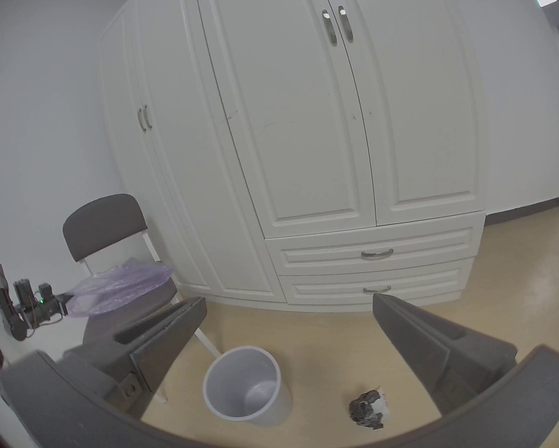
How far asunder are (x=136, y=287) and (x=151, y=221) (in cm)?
49.4

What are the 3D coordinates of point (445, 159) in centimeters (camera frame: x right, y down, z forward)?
(46.9, -17.4, 38.1)

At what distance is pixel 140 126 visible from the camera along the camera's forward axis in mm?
629

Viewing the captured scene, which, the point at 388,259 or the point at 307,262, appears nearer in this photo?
the point at 388,259

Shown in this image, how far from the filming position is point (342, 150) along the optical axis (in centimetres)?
46.8

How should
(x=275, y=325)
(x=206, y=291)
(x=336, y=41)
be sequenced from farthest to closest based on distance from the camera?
1. (x=206, y=291)
2. (x=275, y=325)
3. (x=336, y=41)

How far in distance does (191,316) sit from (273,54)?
23.57 inches

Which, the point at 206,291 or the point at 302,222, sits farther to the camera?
the point at 206,291

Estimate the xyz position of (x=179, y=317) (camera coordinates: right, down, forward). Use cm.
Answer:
(-4.3, 4.0, 6.9)

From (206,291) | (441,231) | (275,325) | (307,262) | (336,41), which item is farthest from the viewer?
(206,291)

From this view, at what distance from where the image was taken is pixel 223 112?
508 mm

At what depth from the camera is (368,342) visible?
61.4cm

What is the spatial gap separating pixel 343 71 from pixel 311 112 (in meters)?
0.143

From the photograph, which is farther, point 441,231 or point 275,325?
point 275,325

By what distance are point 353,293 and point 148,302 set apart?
75.0 centimetres

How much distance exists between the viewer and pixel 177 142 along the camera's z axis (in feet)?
2.003

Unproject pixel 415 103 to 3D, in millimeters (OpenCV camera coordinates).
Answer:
(356, -308, 346)

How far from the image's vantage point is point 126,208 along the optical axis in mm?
677

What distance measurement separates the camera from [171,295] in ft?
1.730

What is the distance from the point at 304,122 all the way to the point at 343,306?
743 mm

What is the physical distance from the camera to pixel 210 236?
782mm

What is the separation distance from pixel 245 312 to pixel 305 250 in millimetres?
561

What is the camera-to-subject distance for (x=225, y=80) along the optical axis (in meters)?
0.456
